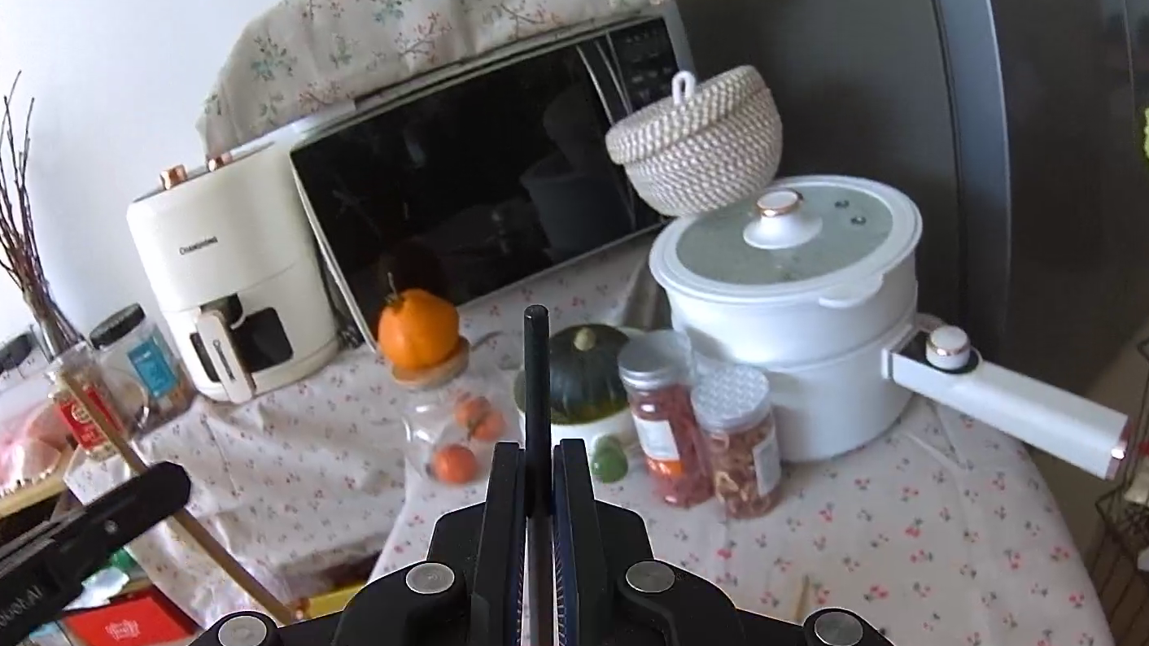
[request] Is the squash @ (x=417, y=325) over 6.1 cm wide? Write 1 for yes and 0 for no.
[reply] 1
[request] Going from the squash @ (x=417, y=325) to the microwave @ (x=471, y=181), what are the camera-frame left/right, up/down and forward/back distances?
[reply] right 4.0 cm; up 15.3 cm; forward 9.8 cm
